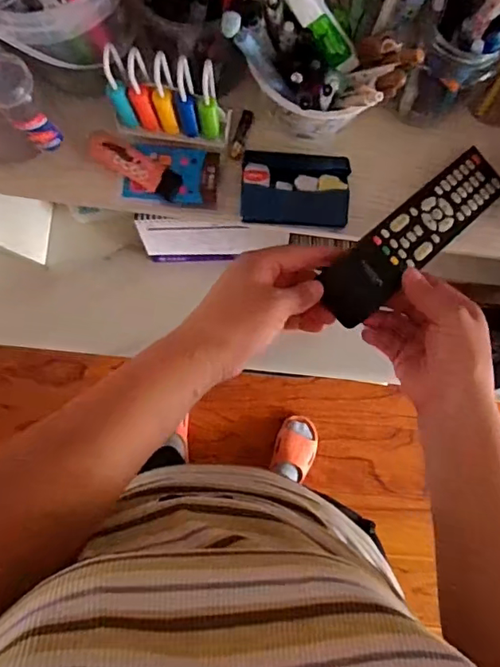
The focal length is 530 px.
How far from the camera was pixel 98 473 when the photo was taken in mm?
338

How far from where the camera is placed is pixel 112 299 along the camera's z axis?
97.9cm

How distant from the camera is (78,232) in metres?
0.949

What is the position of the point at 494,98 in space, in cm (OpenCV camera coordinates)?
(21.0, -20.2, 43.1)

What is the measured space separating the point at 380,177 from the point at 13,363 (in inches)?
47.54

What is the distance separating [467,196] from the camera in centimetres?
43.4

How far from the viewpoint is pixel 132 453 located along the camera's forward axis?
350 mm

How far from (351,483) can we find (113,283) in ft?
2.739

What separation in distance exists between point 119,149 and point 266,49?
148mm

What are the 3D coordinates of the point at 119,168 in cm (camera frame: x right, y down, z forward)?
(-10.5, -13.5, 44.0)

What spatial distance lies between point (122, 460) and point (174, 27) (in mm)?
302

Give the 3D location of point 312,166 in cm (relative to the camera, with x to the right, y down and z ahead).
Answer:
(5.5, -14.5, 45.0)

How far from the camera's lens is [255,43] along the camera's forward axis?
0.334 m

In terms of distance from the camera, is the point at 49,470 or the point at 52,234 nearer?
the point at 49,470

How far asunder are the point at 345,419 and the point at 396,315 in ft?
3.352

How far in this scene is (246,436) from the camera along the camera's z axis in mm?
1382

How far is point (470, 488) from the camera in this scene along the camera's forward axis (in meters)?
0.354

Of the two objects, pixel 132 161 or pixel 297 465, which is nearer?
pixel 132 161

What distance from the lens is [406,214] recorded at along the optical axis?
41.6cm

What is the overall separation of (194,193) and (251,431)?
100.4 cm

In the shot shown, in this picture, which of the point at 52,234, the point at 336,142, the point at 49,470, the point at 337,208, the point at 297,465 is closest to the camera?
the point at 49,470

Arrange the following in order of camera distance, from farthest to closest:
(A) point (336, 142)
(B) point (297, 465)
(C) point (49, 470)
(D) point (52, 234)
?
(B) point (297, 465)
(D) point (52, 234)
(A) point (336, 142)
(C) point (49, 470)

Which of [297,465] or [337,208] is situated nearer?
[337,208]
